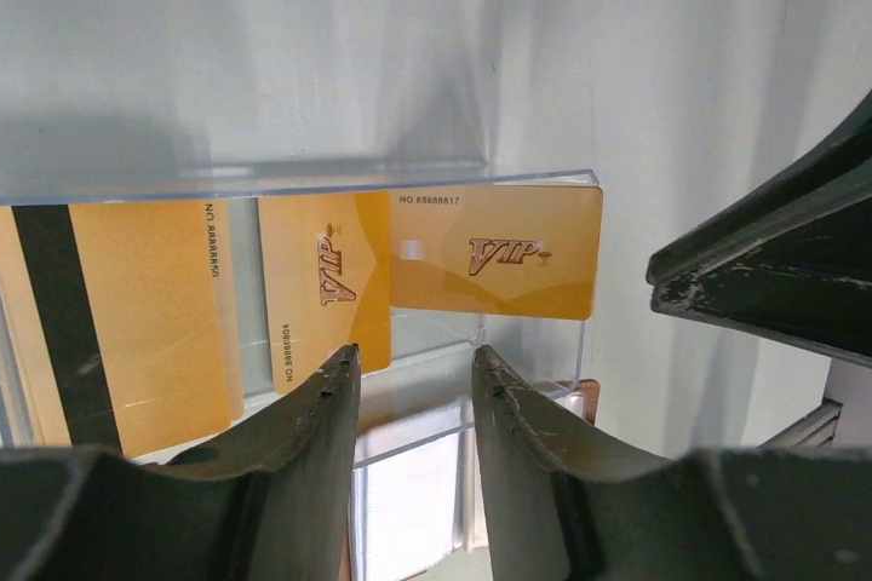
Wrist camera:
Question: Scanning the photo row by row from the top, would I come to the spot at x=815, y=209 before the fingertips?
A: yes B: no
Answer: A

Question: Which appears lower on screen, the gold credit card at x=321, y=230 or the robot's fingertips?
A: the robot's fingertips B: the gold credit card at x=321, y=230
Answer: A

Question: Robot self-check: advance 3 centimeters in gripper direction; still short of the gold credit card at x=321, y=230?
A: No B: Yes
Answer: B

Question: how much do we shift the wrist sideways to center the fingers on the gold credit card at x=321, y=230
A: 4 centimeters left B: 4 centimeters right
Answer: A

